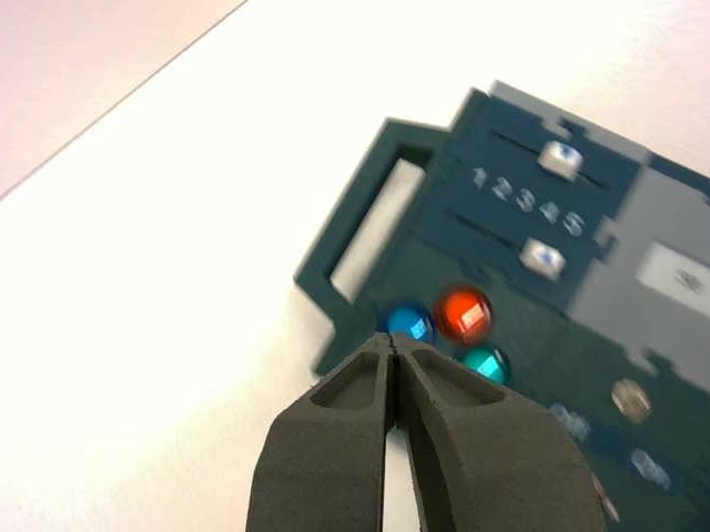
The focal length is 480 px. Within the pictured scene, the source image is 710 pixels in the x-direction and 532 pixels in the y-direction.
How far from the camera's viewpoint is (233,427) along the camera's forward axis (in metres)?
0.374

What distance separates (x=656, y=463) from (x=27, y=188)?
516mm

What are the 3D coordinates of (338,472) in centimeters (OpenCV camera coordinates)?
(-0.2, 3.0, 7.0)

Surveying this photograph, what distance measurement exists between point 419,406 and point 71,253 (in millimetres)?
403

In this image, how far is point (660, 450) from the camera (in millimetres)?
256

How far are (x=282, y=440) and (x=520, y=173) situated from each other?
25.7 cm

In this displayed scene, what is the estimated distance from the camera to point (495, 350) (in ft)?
0.907

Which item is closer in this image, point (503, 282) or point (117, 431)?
point (503, 282)

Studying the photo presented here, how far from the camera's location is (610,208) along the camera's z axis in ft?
0.918

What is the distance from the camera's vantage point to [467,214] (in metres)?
0.292

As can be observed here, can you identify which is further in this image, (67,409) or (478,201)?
(67,409)

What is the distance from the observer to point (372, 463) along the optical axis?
0.071m

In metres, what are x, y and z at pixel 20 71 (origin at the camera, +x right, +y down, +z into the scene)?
(-0.311, -0.182, 0.448)

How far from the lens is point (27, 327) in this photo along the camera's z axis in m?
0.406

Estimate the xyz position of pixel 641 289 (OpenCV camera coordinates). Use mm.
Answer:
(163, 14, 270)

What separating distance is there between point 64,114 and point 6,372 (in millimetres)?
231

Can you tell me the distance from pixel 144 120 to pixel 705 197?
423 millimetres

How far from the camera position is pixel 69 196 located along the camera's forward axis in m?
0.420

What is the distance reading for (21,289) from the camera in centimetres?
41.2

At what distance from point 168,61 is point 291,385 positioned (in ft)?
0.995

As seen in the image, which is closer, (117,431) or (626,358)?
(626,358)
